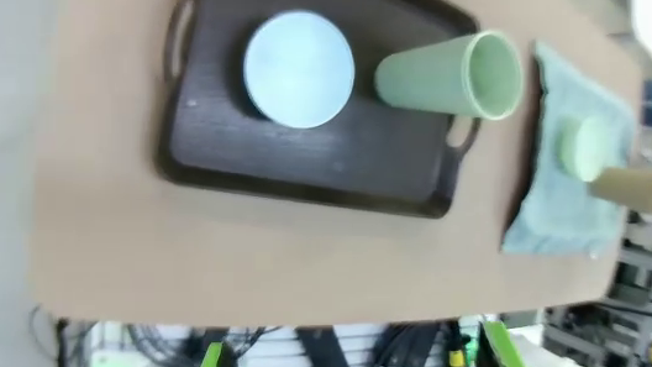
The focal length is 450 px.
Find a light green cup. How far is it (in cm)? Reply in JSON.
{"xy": [440, 79], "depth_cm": 41.9}
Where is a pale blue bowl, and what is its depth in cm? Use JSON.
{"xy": [298, 56], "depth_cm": 44.7}
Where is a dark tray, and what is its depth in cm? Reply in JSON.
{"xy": [383, 160], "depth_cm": 59.2}
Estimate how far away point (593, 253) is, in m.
0.868
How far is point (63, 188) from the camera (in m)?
0.377
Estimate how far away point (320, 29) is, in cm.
44.2
